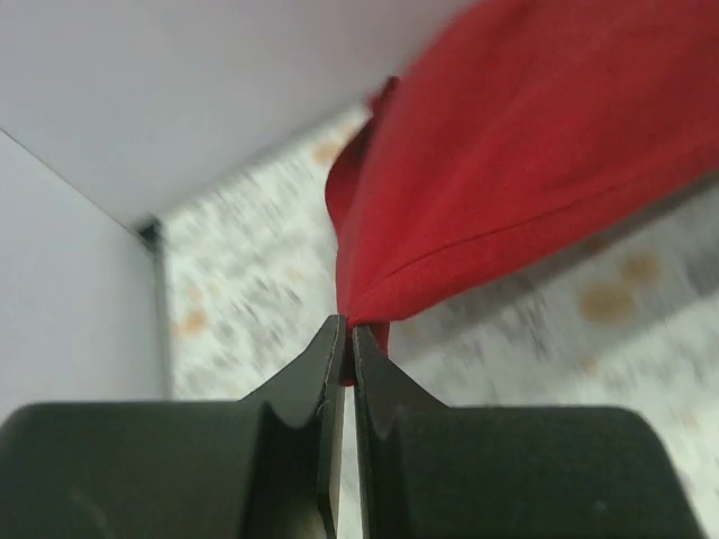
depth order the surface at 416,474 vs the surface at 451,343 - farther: surface at 451,343
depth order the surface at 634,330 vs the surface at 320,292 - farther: surface at 320,292
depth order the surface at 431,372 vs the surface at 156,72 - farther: surface at 156,72
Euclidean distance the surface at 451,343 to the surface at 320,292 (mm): 141
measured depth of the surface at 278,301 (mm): 453
